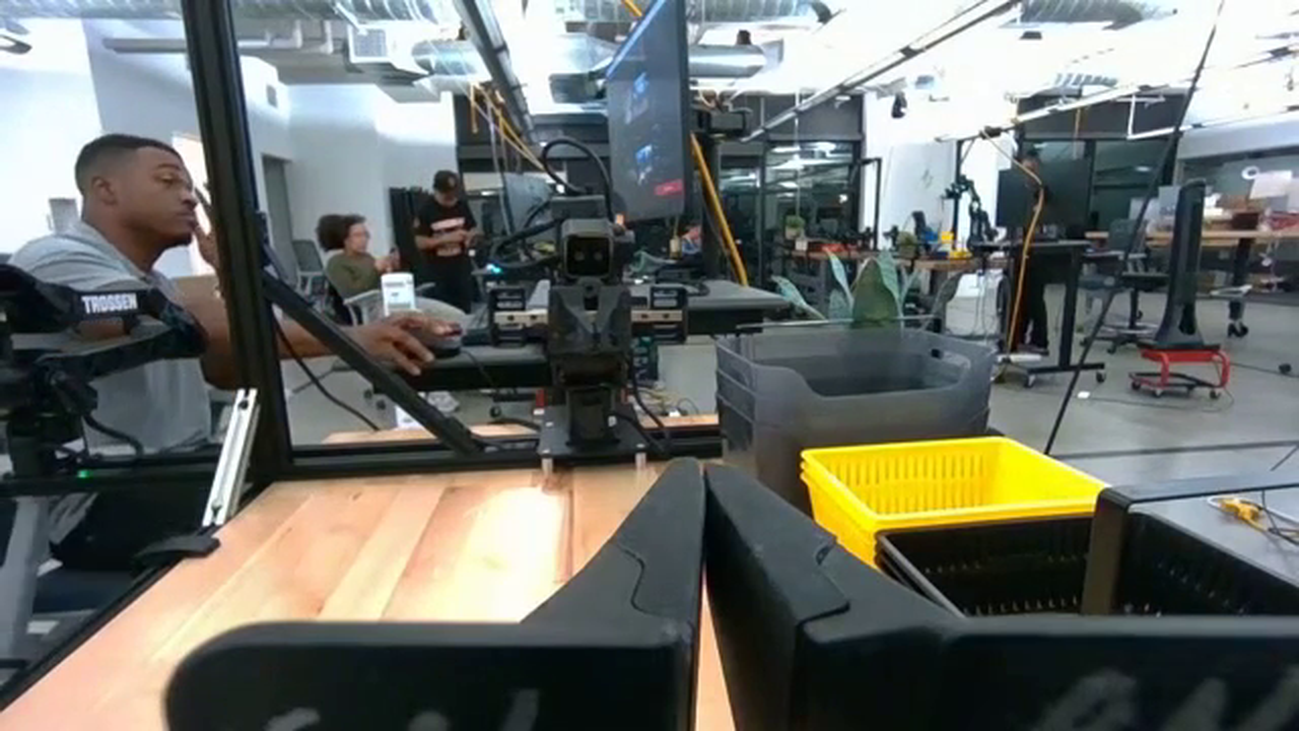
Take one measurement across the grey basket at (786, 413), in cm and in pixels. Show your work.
True span ≈ 23.6 cm
Edge pixels: (719, 420), (987, 420)
Apparent span = 987 − 719 = 268 px
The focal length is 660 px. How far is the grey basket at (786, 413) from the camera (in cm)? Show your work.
Distance from the camera = focal length × true span ÷ apparent span = 660 × 23.6 ÷ 268 = 58.1 cm
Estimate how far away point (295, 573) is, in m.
0.53
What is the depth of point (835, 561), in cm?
7.0
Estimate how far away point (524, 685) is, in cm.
3.6
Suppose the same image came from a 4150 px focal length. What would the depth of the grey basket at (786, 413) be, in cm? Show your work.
Distance from the camera = focal length × true span ÷ apparent span = 4150 × 23.6 ÷ 268 = 365.4 cm
